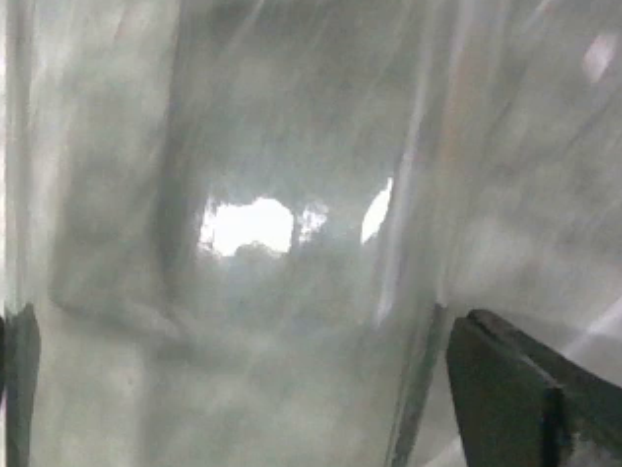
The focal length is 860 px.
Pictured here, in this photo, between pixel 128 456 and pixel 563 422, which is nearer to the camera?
pixel 563 422

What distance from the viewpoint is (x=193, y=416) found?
167mm

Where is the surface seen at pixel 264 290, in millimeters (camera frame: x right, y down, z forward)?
(-9, 10, 155)

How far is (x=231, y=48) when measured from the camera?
0.453 feet

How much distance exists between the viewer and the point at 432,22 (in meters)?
0.134

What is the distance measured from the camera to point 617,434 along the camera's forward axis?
0.089 metres

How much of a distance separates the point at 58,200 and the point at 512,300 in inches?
3.25

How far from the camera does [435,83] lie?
5.43 inches

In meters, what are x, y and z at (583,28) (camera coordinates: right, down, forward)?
(0.041, -0.031, 0.133)

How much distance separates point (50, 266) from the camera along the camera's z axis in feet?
0.514

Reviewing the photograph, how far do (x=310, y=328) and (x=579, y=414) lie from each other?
69 millimetres

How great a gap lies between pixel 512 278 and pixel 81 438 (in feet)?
0.297

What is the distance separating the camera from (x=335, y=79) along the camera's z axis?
0.456 ft

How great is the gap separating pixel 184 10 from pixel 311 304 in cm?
5.6

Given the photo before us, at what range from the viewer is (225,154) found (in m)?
0.145

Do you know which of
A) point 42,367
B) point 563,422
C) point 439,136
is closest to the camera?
point 563,422

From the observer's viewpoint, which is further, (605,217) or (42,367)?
(42,367)
